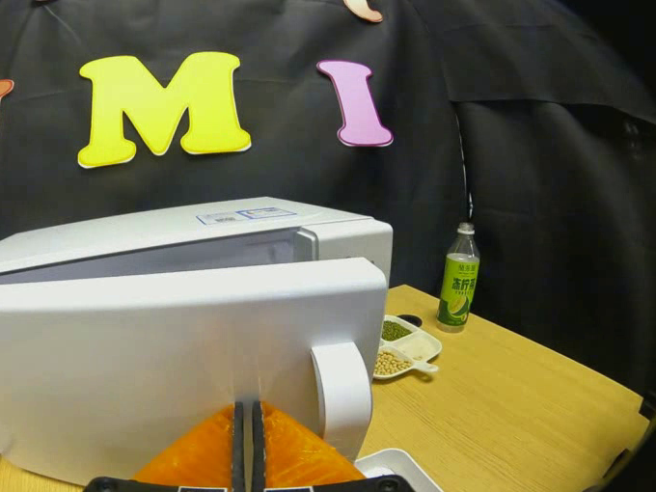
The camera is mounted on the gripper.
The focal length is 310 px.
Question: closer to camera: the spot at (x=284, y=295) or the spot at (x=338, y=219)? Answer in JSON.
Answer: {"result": "spot at (x=284, y=295)"}

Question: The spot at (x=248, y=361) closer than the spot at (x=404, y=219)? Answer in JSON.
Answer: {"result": true}

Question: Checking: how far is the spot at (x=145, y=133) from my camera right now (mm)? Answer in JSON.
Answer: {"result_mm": 498}

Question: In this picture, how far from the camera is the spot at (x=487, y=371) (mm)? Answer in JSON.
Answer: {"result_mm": 408}

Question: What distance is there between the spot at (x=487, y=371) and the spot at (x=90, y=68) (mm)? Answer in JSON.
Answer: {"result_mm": 964}

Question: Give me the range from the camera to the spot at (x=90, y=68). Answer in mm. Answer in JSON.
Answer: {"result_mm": 391}

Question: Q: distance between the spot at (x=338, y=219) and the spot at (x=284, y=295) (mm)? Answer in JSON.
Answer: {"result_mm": 141}

